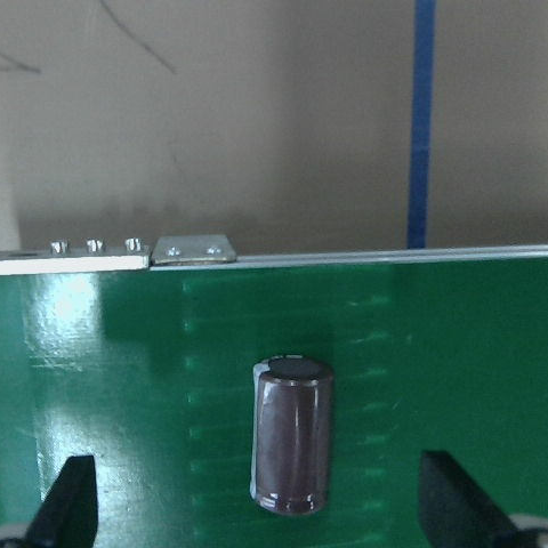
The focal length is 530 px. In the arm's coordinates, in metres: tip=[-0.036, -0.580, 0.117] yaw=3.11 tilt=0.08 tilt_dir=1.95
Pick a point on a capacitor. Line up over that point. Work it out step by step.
Capacitor: pixel (293, 385)
Spot straight below the gripper: (239, 397)
Gap right in the picture ≈ 0.020 m
Gap up in the picture ≈ 0.010 m
Picture right, in the arm's axes = (cos(yaw), sin(yaw)) = (cos(3.11), sin(3.11)) = (-1.000, 0.032)
Picture up, in the arm's axes = (-sin(yaw), cos(yaw)) = (-0.032, -1.000)
Move = gap right × picture right + gap up × picture up = 0.020 × (-1.000, 0.032) + 0.010 × (-0.032, -1.000) = (-0.020, -0.009) m
Target = tip + move = (-0.036, -0.580) + (-0.020, -0.009) = (-0.056, -0.589) m
Distance to move = √((-0.020)² + (-0.009)²) = 0.022 m
Lined up before the move (within 0.02 m)? 0.022 ≥ 0.02, so no
